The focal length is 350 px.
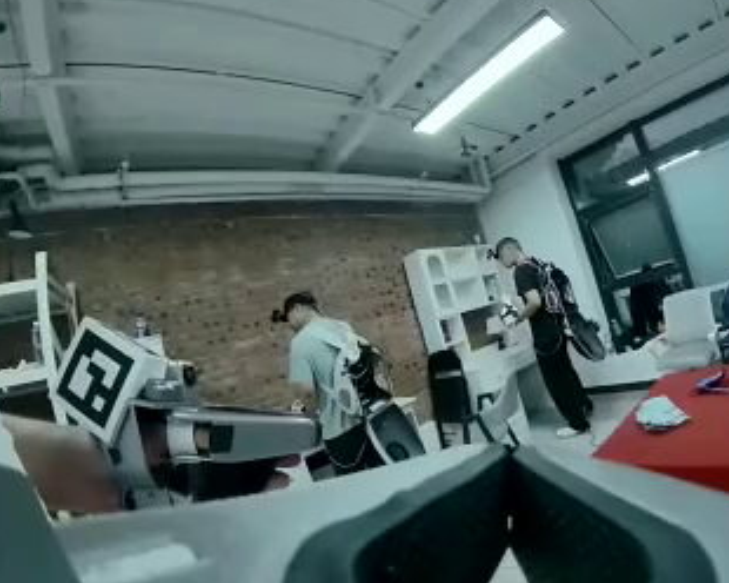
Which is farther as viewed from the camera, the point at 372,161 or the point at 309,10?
the point at 372,161

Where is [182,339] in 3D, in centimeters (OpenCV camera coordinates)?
(-126.6, 32.7, 255.2)

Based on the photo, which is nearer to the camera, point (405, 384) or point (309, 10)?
point (309, 10)

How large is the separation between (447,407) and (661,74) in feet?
11.528

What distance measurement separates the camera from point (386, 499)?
3.46 inches

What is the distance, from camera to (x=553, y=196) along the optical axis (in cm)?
318.4

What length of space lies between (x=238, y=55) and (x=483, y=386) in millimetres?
2848

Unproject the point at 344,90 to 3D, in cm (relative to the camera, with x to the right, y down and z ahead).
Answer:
(-21.7, -140.0, 240.4)

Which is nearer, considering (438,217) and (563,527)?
(563,527)

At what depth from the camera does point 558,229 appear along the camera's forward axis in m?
3.185

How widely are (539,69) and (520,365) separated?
2621 mm

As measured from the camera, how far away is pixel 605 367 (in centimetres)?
291.1

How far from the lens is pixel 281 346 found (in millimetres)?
2837

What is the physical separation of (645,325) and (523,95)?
258.2 cm

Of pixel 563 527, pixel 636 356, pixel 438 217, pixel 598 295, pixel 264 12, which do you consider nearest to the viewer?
pixel 563 527

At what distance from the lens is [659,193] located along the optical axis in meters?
2.427

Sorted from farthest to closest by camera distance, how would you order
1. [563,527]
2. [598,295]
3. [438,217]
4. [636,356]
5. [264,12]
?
[438,217] → [598,295] → [636,356] → [264,12] → [563,527]

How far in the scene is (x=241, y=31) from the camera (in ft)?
5.816

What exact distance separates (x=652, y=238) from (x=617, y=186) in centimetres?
66.9

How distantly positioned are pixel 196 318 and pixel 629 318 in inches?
150.87

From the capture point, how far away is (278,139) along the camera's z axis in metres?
2.856

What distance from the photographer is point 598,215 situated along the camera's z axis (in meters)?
3.037

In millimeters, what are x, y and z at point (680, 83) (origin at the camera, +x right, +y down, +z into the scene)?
(2528, -1857, 1900)
